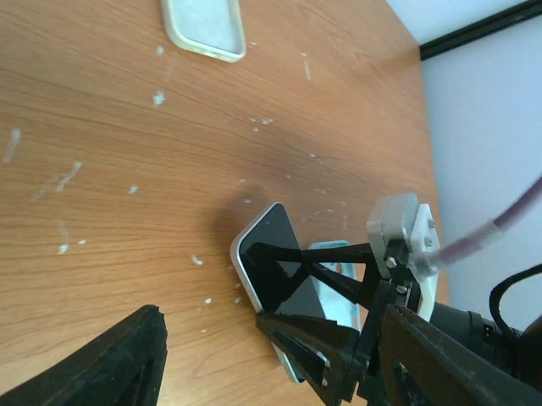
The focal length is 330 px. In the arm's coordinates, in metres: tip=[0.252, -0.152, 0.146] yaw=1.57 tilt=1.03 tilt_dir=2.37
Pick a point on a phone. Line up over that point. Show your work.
Phone: pixel (279, 285)
Going straight down, the gripper lands at: (86, 304)
Error right in the picture ~ 0.130 m
Error up in the picture ~ 0.009 m
Picture right, in the arm's axes = (cos(yaw), sin(yaw)) = (cos(1.57), sin(1.57)) = (0.001, 1.000)
Picture up, in the arm's axes = (-sin(yaw), cos(yaw)) = (-1.000, 0.001)
Move = error right * picture right + error up * picture up = 0.130 * (0.001, 1.000) + 0.009 * (-1.000, 0.001) = (-0.009, 0.130) m
New position = tip + move = (0.252, -0.152) + (-0.009, 0.130) = (0.243, -0.022) m
Length of the move = sqrt((-0.009)**2 + 0.130**2) = 0.130 m
Lined up before the move (within 0.02 m)? 0.130 >= 0.02, so no
